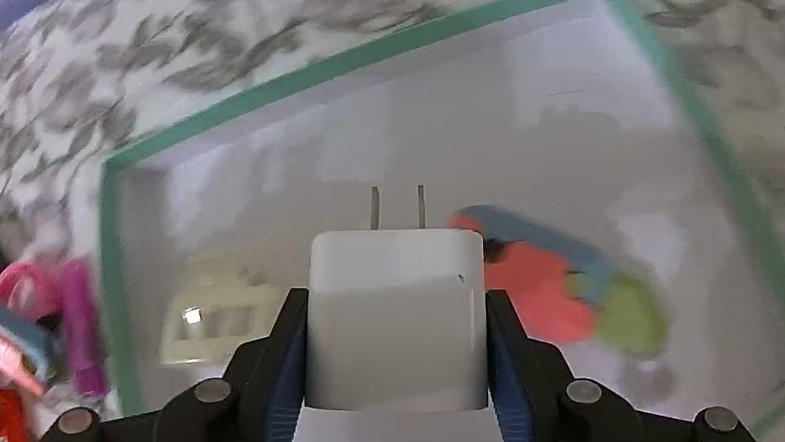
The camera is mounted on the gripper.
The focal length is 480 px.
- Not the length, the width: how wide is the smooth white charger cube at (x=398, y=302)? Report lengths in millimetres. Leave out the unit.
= 40
